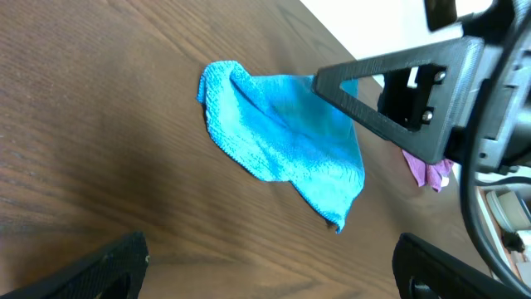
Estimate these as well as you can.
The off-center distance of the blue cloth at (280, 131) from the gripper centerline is 1.6cm to the right.
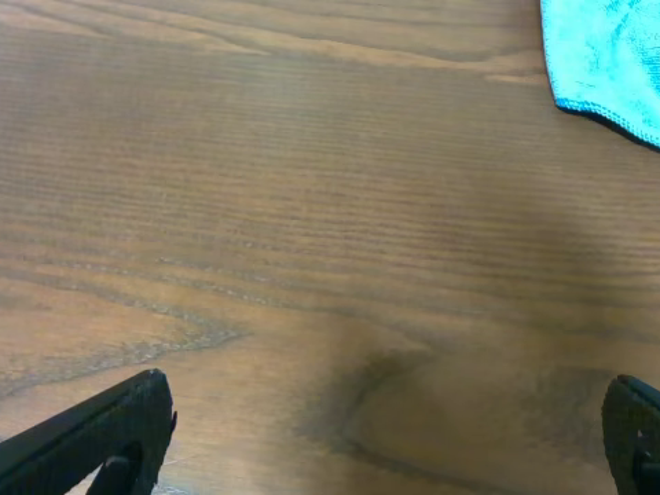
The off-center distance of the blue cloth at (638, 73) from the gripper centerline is 15.9cm to the right.
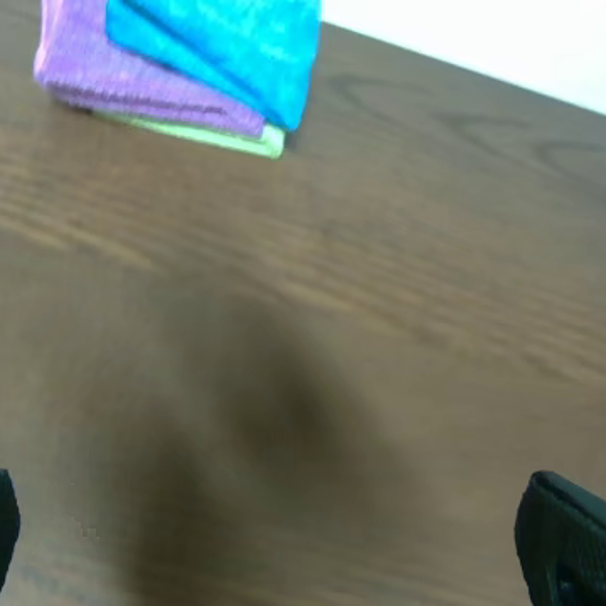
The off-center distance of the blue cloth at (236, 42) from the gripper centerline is 1.7cm to the left.
